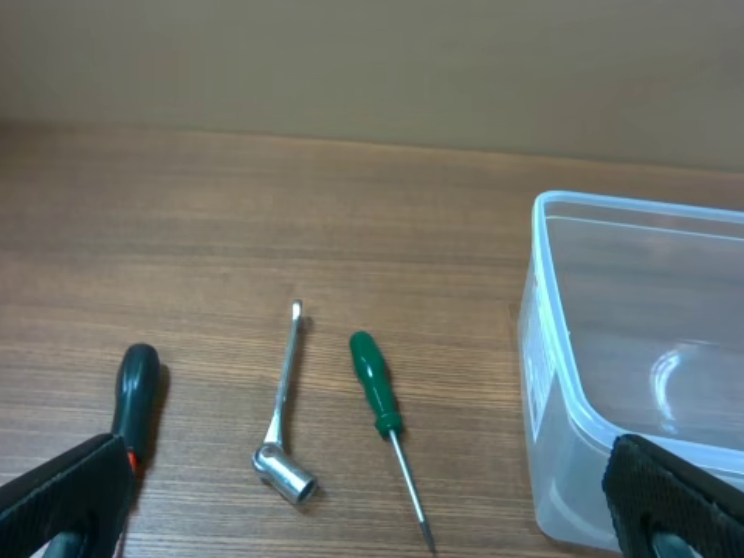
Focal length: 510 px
[request] Would pushing the screwdriver at [366, 355] to the left, as seen from the camera, move it toward the dark rounded handle at [140, 372]?
[A] yes [B] no
[reply] A
[request] To slide the container at [693, 310] toward the centre of the photo, which side of it should you push on, left or right?
[A] left [B] right
[reply] B
[request] Reading across the image the way English is read, which one comes earlier, the screwdriver at [366, 355] or the dark rounded handle at [140, 372]?
[A] the dark rounded handle [B] the screwdriver
[reply] A
